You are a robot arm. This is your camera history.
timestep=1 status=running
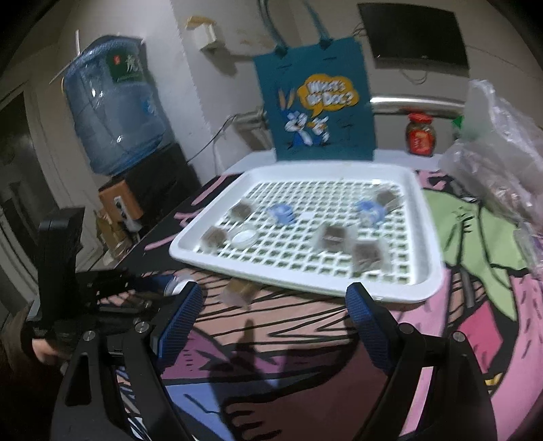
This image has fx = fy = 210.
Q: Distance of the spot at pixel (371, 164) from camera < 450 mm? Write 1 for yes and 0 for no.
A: 1
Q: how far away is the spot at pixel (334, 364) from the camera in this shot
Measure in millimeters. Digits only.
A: 135
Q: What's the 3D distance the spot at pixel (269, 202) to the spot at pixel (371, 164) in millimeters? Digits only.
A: 189
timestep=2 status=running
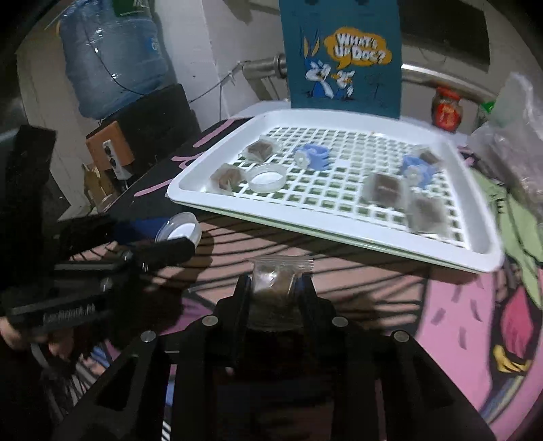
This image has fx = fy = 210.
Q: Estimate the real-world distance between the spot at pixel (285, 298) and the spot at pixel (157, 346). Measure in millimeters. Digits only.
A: 69
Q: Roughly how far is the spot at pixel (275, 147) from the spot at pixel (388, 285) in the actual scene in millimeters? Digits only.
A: 202
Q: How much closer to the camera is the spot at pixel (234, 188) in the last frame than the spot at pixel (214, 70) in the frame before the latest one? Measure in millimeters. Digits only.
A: 285
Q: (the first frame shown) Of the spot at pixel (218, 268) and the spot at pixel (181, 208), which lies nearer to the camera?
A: spot at pixel (218, 268)
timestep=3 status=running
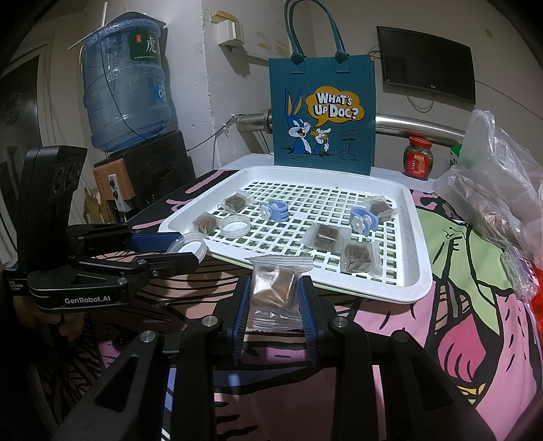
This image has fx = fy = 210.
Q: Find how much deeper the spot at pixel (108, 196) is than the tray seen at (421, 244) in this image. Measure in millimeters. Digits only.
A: 274
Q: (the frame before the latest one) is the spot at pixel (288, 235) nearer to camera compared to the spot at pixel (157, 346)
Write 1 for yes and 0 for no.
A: 0
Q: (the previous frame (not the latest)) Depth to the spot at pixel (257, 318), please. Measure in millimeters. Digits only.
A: 110
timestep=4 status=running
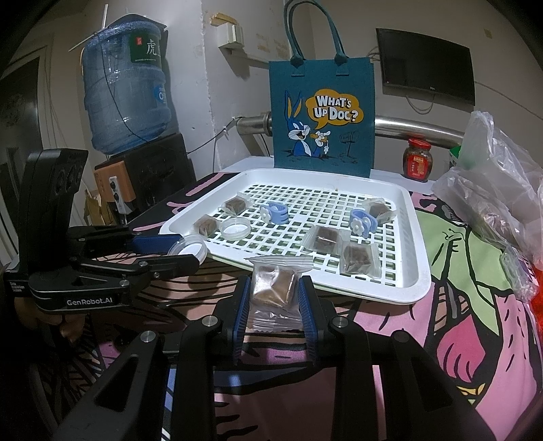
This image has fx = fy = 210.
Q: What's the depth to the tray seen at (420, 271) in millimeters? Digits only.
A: 152
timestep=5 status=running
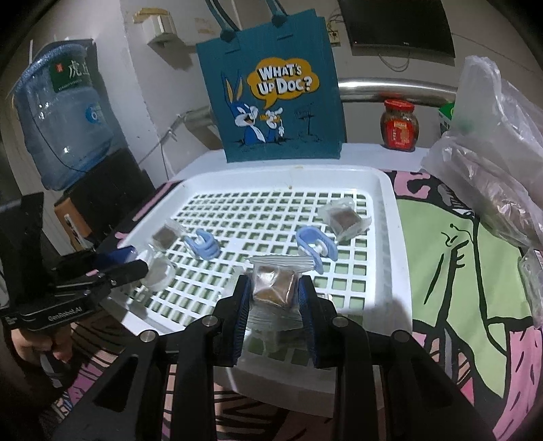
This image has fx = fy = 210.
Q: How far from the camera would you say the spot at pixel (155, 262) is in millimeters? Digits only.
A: 193
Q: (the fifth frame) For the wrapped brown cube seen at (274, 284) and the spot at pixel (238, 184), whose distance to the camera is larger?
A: spot at pixel (238, 184)
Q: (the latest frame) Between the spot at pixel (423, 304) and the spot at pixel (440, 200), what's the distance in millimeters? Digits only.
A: 161
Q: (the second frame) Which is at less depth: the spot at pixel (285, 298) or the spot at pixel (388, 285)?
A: spot at pixel (285, 298)
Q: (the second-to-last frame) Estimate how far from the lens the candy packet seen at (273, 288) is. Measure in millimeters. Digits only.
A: 110
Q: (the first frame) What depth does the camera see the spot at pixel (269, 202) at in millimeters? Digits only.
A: 340
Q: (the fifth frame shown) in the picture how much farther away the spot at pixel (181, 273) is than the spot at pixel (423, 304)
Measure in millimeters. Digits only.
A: 75
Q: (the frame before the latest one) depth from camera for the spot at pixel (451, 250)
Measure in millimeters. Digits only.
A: 203
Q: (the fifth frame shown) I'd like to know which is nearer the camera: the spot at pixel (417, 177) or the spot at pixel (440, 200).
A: spot at pixel (440, 200)
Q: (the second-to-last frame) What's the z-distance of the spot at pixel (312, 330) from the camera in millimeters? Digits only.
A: 74
